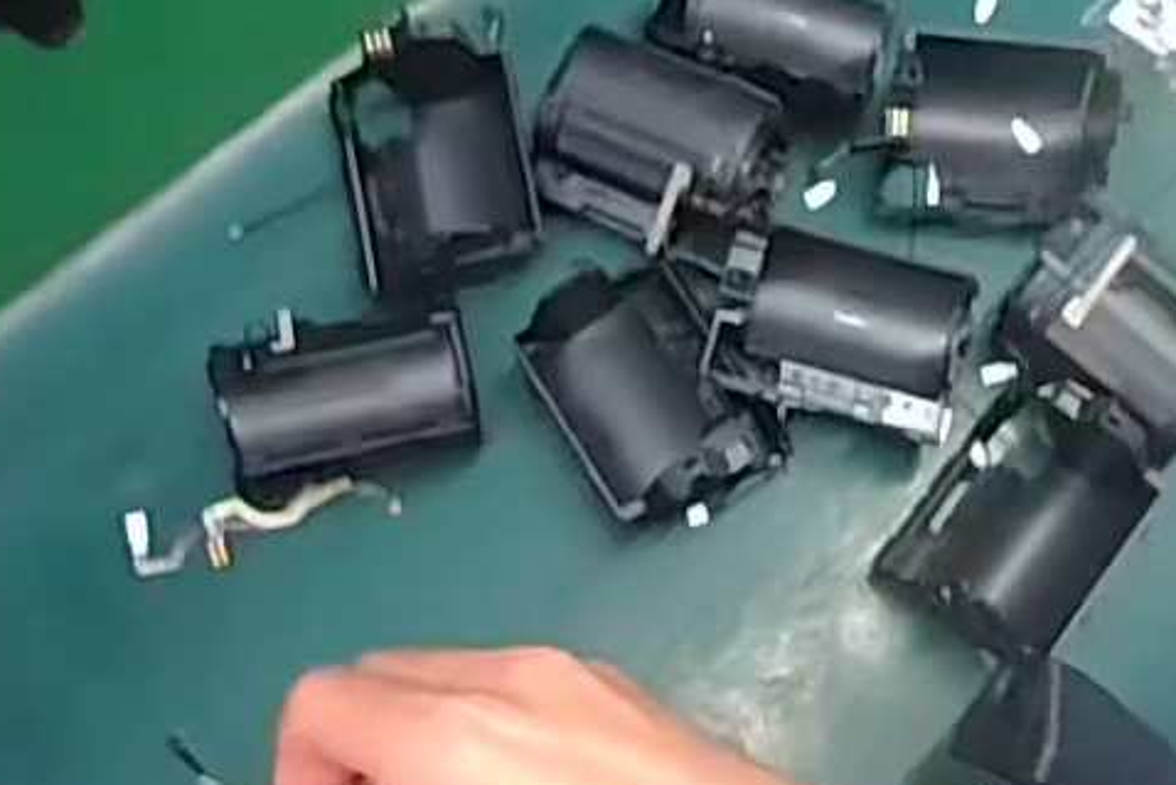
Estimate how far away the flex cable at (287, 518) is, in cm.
39.9
